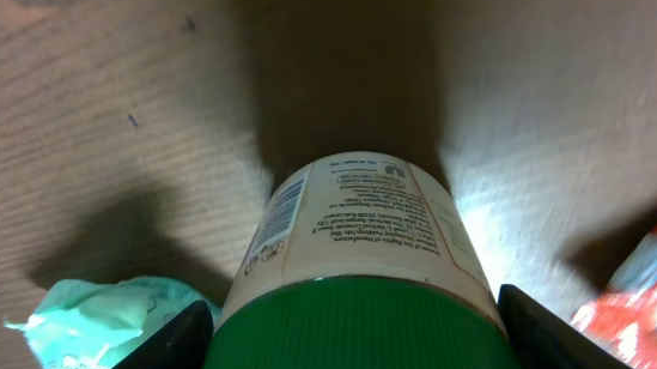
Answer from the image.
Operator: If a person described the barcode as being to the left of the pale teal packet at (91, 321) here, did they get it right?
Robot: no
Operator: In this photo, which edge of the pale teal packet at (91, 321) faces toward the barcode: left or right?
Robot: right
